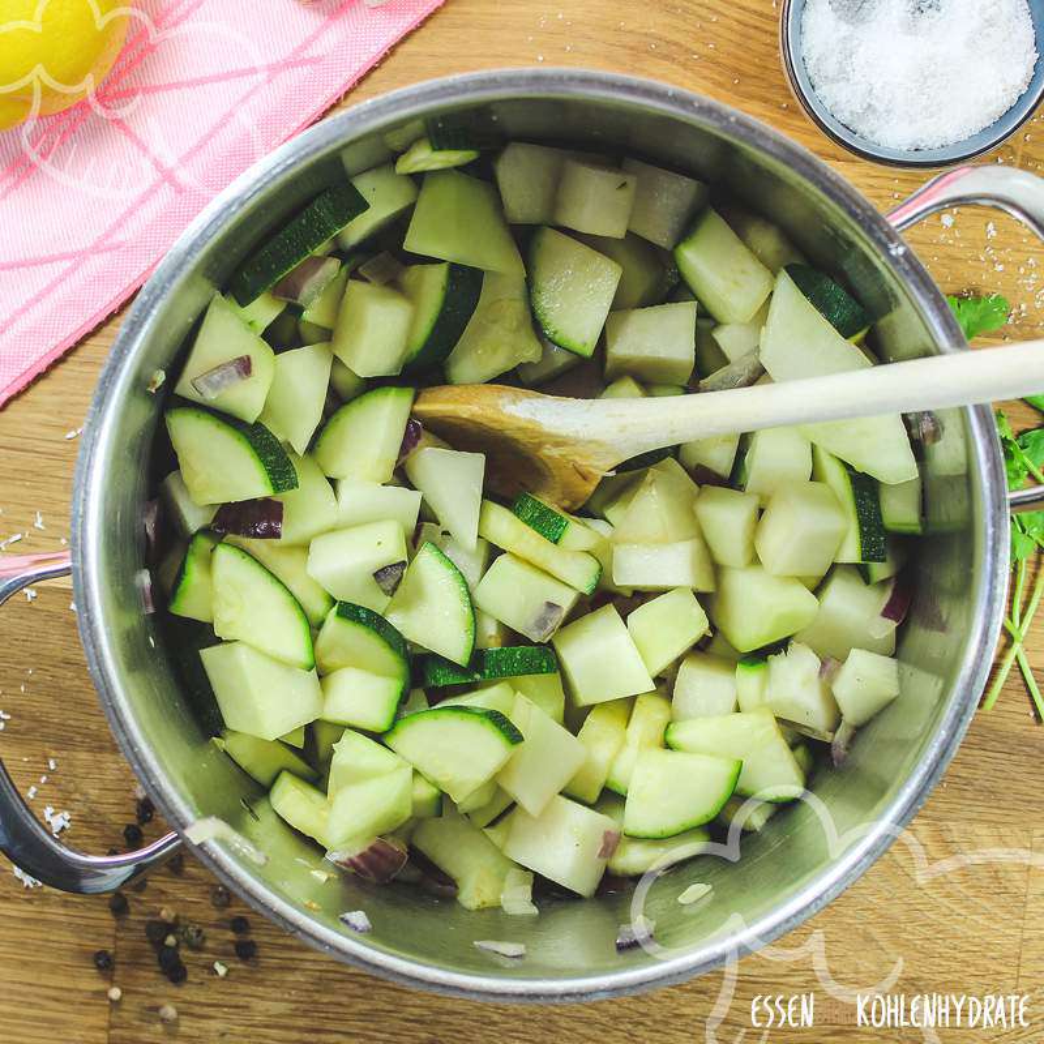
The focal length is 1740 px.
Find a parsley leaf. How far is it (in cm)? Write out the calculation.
Location: (980, 313)
Edge pixels: (954, 313), (1009, 313)
Apparent size = 1009 - 954 = 55 px
Physical size ~ 1.6 cm
Distance from the camera = focal length * physical size / apparent size = 1740 * 1.6 / 55 = 50.6 cm
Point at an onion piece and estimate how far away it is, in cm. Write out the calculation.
Location: (373, 860)
Edge pixels: (326, 858), (406, 858)
Apparent size = 406 - 326 = 80 px
Physical size ~ 2.3 cm
Distance from the camera = focal length * physical size / apparent size = 1740 * 2.3 / 80 = 50.0 cm
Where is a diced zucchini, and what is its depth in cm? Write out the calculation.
Location: (456, 745)
Edge pixels: (384, 740), (513, 749)
Apparent size = sqrt((513 - 384)**2 + (749 - 740)**2) = 129 px
Physical size ~ 3.6 cm
Distance from the camera = focal length * physical size / apparent size = 1740 * 3.6 / 129 = 48.6 cm
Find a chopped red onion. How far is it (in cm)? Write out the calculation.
Location: (251, 518)
Edge pixels: (210, 523), (282, 518)
Apparent size = sqrt((282 - 210)**2 + (523 - 518)**2) = 72 px
Physical size ~ 2.0 cm
Distance from the camera = focal length * physical size / apparent size = 1740 * 2.0 / 72 = 48.3 cm
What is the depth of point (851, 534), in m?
0.498
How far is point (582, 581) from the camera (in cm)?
50.6
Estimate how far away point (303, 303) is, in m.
0.491
